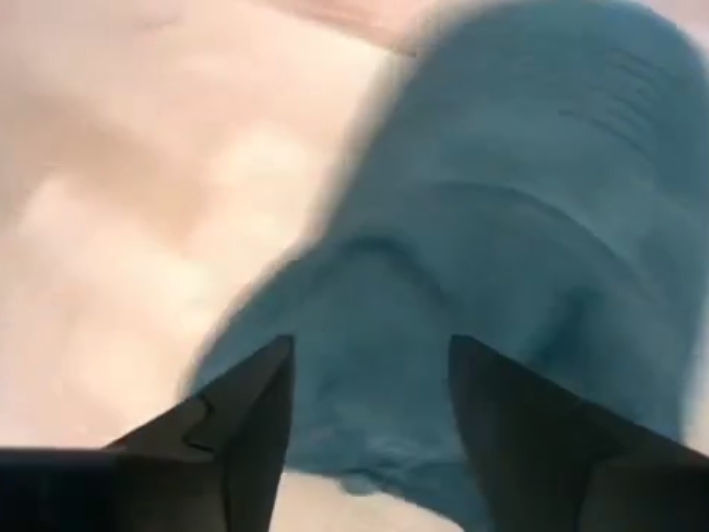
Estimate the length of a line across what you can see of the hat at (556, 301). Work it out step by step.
Physical size ≈ 15.9 cm
Edges: (362, 160), (685, 394)
Size in pixels = sqrt((685 - 362)^2 + (394 - 160)^2) = 399 px
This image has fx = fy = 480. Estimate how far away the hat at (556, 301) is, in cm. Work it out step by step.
Depth = focal length * physical size / size in pixels = 480 * 15.9 / 399 = 19.1 cm
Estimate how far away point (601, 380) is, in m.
0.178
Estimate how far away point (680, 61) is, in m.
0.176
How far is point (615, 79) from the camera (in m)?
0.179
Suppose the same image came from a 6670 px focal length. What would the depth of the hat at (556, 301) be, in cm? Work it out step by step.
Depth = focal length * physical size / size in pixels = 6670 * 15.9 / 399 = 265.8 cm
